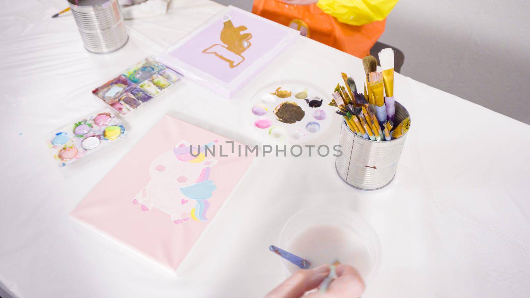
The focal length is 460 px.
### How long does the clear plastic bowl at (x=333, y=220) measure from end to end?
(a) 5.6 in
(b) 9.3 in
a

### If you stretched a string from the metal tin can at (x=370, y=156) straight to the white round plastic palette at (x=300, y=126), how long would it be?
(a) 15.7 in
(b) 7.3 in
b

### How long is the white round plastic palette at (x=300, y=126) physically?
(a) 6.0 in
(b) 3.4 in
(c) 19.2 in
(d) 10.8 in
a

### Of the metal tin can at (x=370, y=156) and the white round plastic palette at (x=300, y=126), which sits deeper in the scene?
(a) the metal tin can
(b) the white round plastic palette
b

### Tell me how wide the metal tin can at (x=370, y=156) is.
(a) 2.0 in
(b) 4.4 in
b

